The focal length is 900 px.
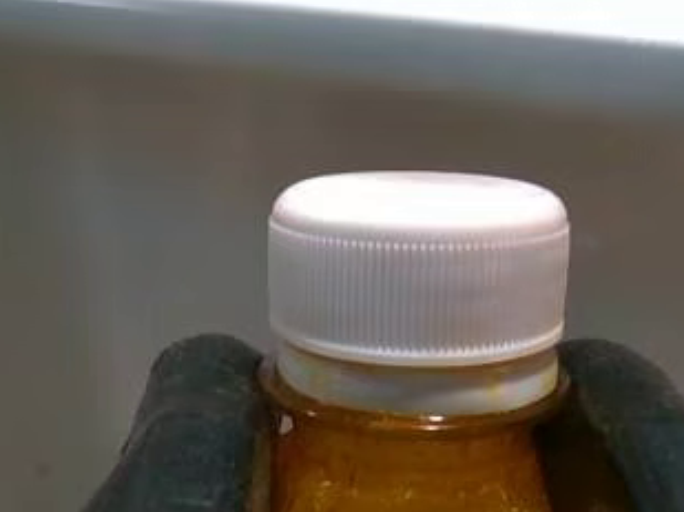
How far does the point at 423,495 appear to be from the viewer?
0.077m

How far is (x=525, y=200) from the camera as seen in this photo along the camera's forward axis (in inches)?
3.04

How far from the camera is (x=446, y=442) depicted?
0.077m

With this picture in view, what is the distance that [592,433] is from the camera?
0.253 feet

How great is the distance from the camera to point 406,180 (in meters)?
0.082

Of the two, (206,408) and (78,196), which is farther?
(78,196)

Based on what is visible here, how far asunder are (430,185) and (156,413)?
3.2 cm

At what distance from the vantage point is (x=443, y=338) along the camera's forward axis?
2.90 inches

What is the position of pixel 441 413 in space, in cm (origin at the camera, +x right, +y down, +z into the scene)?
(0.8, 1.4, 7.6)

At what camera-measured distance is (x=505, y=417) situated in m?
0.078

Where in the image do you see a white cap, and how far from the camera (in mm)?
(415, 269), 72 mm

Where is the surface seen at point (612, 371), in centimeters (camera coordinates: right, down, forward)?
(2.6, 1.1, 8.5)

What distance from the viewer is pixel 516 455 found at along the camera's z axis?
0.080 metres

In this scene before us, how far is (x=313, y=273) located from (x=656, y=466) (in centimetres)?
3.2

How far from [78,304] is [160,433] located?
0.737 ft

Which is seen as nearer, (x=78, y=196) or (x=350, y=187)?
(x=350, y=187)
